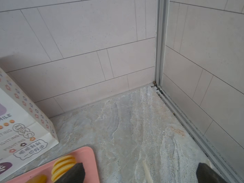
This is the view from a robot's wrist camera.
Fingertips to the thin pale rod at (149,176): how far? Roughly is fine.
Answer: around 262 mm
